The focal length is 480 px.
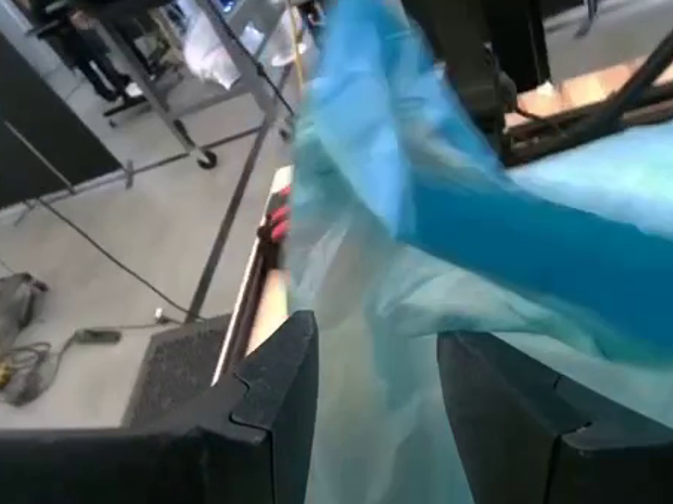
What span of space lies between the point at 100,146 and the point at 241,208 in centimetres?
145.9

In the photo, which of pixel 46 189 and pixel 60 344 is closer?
pixel 60 344

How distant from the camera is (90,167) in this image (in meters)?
3.312

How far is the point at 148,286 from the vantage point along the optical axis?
2.315 metres

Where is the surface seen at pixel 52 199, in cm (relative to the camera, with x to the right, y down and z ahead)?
(-202.2, -37.2, 343.8)

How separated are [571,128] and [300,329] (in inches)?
26.59

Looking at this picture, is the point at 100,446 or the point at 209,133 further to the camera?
the point at 209,133

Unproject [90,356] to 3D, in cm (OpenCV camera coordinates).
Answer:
(-109.7, 46.4, 214.4)

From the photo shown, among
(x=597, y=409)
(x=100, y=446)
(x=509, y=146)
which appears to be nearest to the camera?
(x=100, y=446)

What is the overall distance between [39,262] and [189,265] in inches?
52.99

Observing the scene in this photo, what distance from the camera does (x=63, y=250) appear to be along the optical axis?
296.4 centimetres

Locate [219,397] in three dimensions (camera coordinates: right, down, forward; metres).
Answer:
(-0.016, 0.020, 0.066)

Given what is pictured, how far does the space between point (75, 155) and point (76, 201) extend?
349 mm

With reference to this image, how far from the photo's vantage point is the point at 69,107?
3.038 metres

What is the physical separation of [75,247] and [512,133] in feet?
9.542

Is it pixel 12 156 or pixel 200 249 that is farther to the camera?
pixel 12 156

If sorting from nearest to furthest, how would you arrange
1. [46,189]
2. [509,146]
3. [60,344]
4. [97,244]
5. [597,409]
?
1. [597,409]
2. [509,146]
3. [60,344]
4. [97,244]
5. [46,189]

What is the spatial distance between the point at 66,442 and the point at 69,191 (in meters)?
3.853

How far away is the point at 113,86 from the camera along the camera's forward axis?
3.892 m

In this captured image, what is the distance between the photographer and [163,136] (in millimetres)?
3505

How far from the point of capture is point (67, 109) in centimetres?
303.8

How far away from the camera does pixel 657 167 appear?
0.564 metres

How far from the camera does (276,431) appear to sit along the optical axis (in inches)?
2.40
